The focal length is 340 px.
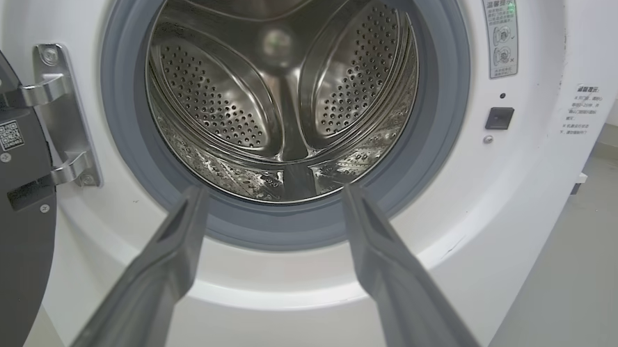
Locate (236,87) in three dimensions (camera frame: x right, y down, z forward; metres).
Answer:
(-0.149, -0.181, 0.701)

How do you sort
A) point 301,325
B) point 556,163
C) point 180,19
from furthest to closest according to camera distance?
point 180,19
point 301,325
point 556,163

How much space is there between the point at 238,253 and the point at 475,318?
32.9 cm

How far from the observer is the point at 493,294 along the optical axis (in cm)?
44.4

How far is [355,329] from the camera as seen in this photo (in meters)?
0.457

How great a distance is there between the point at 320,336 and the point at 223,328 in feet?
0.429

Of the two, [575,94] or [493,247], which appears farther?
[493,247]

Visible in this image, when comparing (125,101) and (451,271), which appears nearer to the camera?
(125,101)

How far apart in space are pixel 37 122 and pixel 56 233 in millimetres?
143

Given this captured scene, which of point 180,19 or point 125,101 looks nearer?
point 125,101

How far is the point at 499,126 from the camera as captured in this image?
1.122 ft

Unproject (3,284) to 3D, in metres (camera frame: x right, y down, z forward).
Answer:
(-0.254, 0.093, 0.258)

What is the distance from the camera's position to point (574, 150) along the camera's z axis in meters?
0.342

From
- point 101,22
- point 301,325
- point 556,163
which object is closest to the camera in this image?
point 101,22

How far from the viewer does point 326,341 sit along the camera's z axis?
0.465 metres

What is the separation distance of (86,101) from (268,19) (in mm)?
433

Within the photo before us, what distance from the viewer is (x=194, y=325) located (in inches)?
16.86

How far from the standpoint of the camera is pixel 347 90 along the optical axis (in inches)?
29.03

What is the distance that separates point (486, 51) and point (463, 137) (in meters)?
0.082

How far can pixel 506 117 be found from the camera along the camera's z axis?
33.8cm

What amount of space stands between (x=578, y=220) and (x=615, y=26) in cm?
92.2

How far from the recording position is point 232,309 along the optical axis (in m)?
0.418

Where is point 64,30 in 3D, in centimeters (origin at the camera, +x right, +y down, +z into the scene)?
(-20.4, -12.0, 26.4)
